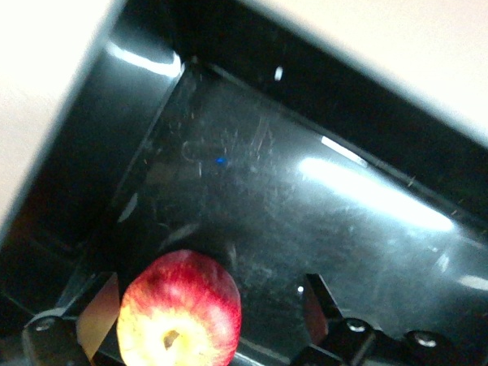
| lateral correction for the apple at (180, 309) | Left |
